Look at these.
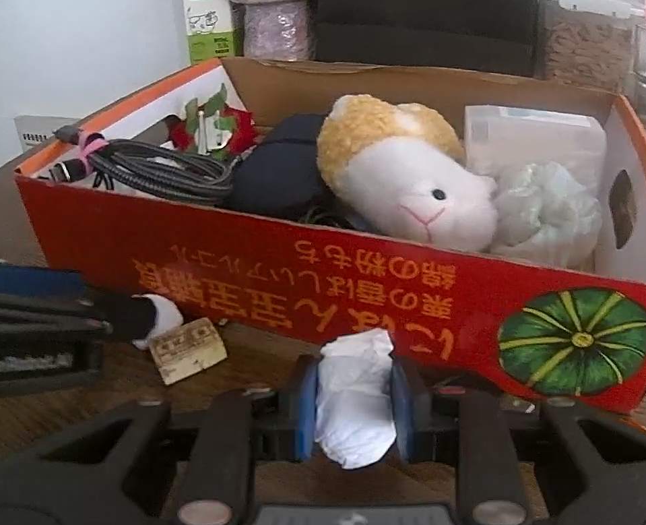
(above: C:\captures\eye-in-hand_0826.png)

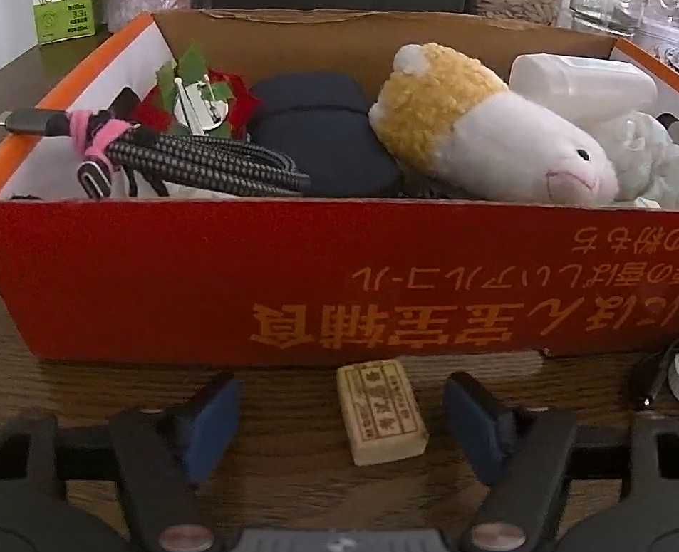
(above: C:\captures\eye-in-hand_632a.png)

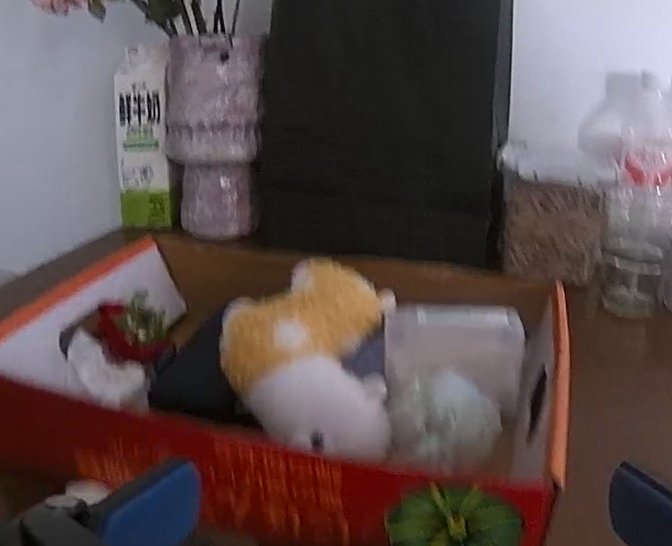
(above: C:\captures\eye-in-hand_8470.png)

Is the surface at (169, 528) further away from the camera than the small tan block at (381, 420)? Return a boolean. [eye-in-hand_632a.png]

false

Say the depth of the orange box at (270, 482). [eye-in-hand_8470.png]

around 0.267 m

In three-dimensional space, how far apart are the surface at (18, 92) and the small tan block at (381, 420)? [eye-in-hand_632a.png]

around 0.430 m

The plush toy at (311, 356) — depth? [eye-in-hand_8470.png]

around 0.349 m

